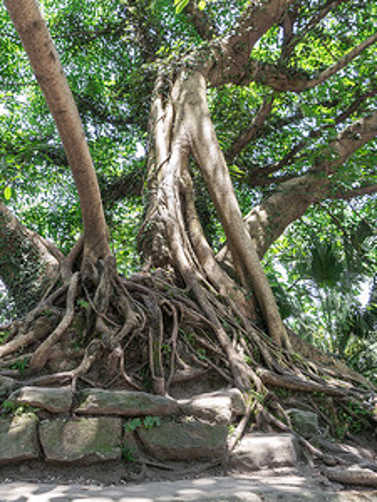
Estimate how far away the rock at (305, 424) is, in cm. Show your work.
Endpoints: (286, 410), (318, 434)
Physical size ≈ 31.9 cm
Size in the image = √((318 - 286)² + (434 - 410)²) = 40 px
Focal length ≈ 470 px
Distance from the camera = focal length · physical size / size in the image = 470 · 31.9 / 40 = 374.8 cm
